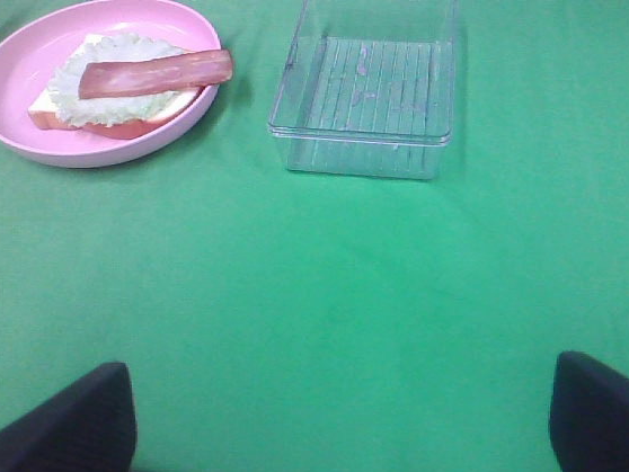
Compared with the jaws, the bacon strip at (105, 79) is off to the left.
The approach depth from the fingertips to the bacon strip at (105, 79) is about 35.8 cm.
